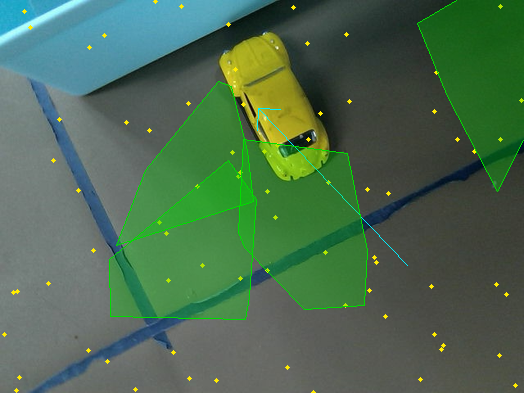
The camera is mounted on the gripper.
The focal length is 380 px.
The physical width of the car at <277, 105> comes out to 4.2 centimetres.
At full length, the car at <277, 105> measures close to 10.2 centimetres.
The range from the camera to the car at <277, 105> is 24.6 centimetres.
